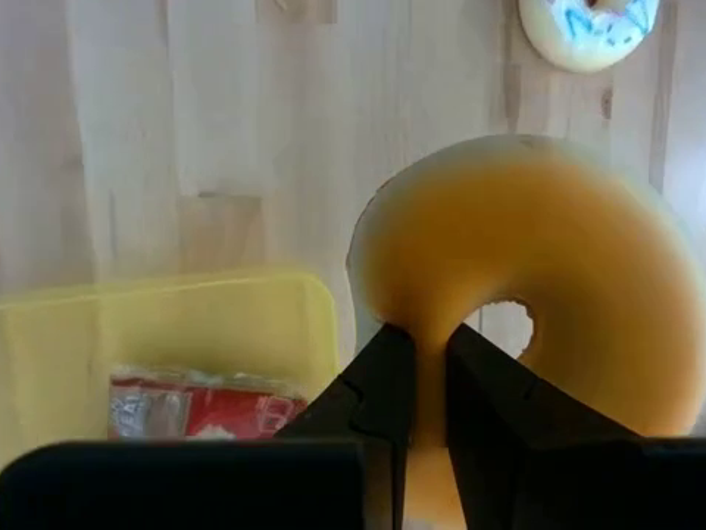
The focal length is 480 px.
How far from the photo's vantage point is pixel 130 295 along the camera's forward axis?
26.9cm

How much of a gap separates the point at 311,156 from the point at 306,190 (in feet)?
0.063

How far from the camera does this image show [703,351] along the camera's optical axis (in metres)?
0.084

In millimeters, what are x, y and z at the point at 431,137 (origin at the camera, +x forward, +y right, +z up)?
(280, 47, 75)

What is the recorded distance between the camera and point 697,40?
0.965 feet

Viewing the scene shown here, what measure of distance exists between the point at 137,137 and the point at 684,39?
33.9 cm

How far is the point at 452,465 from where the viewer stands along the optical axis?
0.305ft

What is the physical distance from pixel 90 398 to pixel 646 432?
0.915 ft

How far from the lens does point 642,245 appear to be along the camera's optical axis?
0.267ft

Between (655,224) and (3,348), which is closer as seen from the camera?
(655,224)

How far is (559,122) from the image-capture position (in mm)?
290

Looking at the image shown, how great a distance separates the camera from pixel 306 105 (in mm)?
267

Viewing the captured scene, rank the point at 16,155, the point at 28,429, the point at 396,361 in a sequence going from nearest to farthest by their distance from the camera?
the point at 396,361, the point at 16,155, the point at 28,429

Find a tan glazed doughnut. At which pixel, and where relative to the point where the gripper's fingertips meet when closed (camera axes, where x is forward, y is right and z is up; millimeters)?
[583,280], offset (-24, 24, 15)

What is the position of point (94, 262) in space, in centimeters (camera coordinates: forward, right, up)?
(26.5, -13.7, 0.1)

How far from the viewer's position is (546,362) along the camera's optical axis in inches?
3.50

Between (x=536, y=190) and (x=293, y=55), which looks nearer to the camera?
(x=536, y=190)

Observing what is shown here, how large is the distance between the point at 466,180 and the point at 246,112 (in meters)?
0.205
